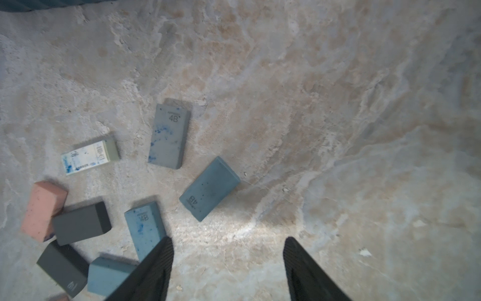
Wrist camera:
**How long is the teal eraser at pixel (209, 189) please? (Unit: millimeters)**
That's around 45 mm.

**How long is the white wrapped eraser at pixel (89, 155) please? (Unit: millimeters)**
That's around 45 mm.

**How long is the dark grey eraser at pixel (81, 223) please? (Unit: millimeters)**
That's around 47 mm.

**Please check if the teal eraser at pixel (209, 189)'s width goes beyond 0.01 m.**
yes

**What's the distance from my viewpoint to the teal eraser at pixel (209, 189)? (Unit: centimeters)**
The camera is 13.0 cm from the teal eraser at pixel (209, 189).

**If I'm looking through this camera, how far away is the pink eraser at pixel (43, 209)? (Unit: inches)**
Maybe 5.7 in.

